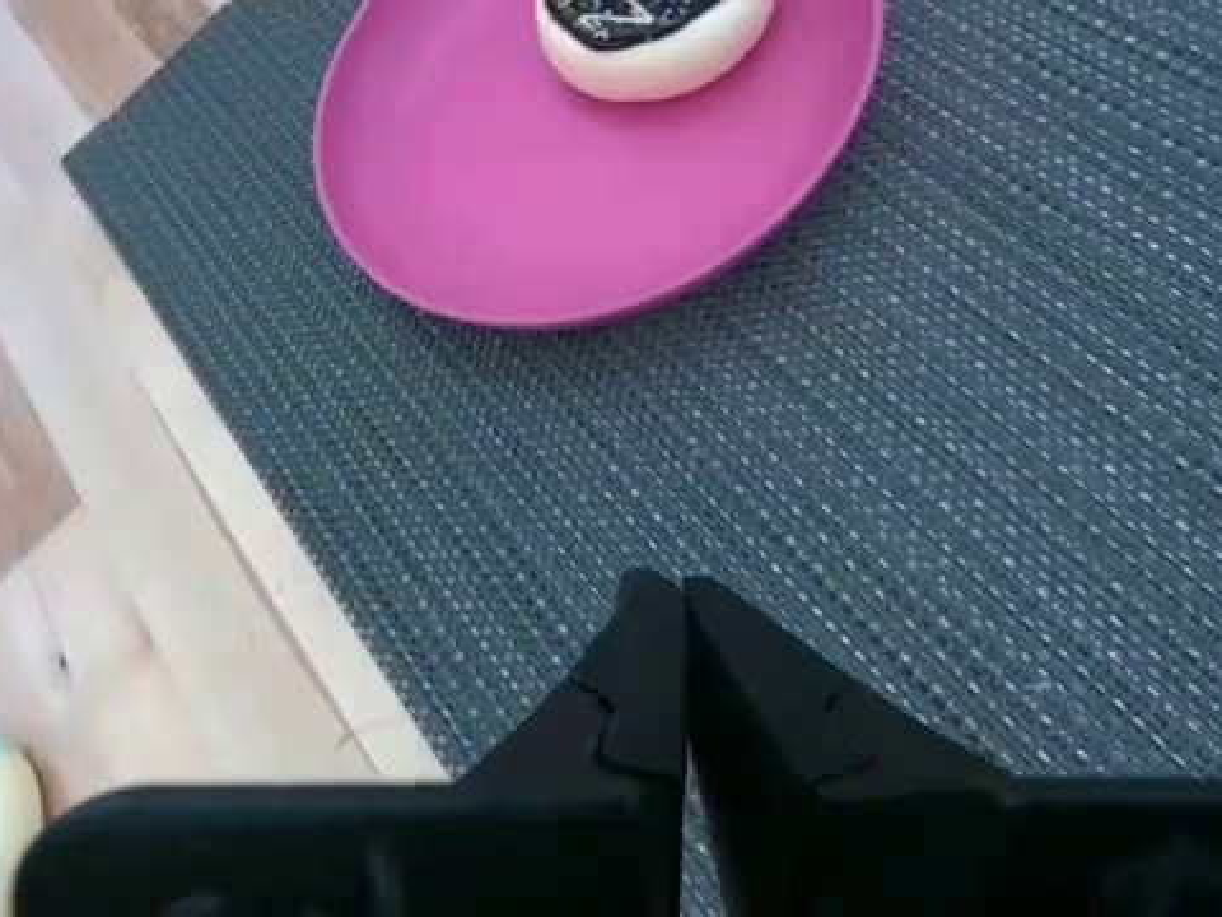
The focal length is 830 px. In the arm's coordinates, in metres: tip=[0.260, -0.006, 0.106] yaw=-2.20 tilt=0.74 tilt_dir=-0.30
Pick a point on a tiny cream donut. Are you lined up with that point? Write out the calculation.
Tiny cream donut: pixel (635, 49)
Where the gripper would land, going straight down: (775, 681)
Gap right in the picture ~ -0.027 m
Gap up in the picture ~ 0.190 m
Picture right, in the arm's axes = (cos(yaw), sin(yaw)) = (cos(-2.20), sin(-2.20)) = (-0.589, -0.808)
Picture up, in the arm's axes = (-sin(yaw), cos(yaw)) = (0.808, -0.589)
Move = gap right * picture right + gap up * picture up = -0.027 * (-0.589, -0.808) + 0.190 * (0.808, -0.589) = (0.169, -0.090) m
Target = tip + move = (0.260, -0.006) + (0.169, -0.090) = (0.429, -0.096) m
Distance to move = sqrt(0.169**2 + (-0.090)**2) = 0.191 m
Lined up (within 0.02 m)? 0.191 >= 0.02, so no
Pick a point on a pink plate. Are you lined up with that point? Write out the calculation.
Pink plate: pixel (533, 205)
Where the gripper would land, going straight down: (775, 681)
Gap right in the picture ~ -0.070 m
Gap up in the picture ~ 0.159 m
Picture right, in the arm's axes = (cos(yaw), sin(yaw)) = (cos(-2.20), sin(-2.20)) = (-0.589, -0.808)
Picture up, in the arm's axes = (-sin(yaw), cos(yaw)) = (0.808, -0.589)
Move = gap right * picture right + gap up * picture up = -0.070 * (-0.589, -0.808) + 0.159 * (0.808, -0.589) = (0.170, -0.037) m
Target = tip + move = (0.260, -0.006) + (0.170, -0.037) = (0.430, -0.043) m
Distance to move = sqrt(0.170**2 + (-0.037)**2) = 0.174 m
Lined up (within 0.02 m)? 0.174 >= 0.02, so no
